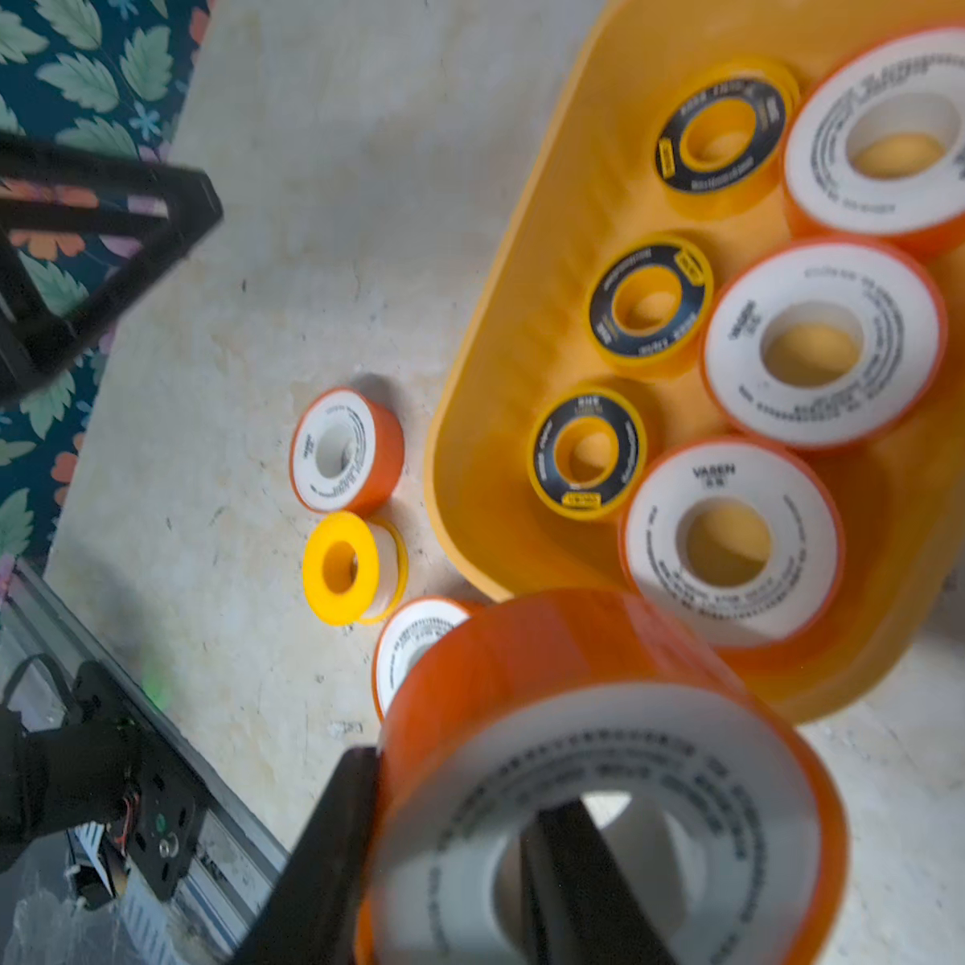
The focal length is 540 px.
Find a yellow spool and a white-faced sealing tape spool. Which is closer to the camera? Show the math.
Yellow spool: at (355, 551), depth ≈ 29.9 cm
White-faced sealing tape spool: at (864, 283), depth ≈ 17.4 cm
Comparison: 17.4 < 29.9
Answer: white-faced sealing tape spool
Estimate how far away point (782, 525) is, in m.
0.17
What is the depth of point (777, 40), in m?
0.21
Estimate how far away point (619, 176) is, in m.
0.24
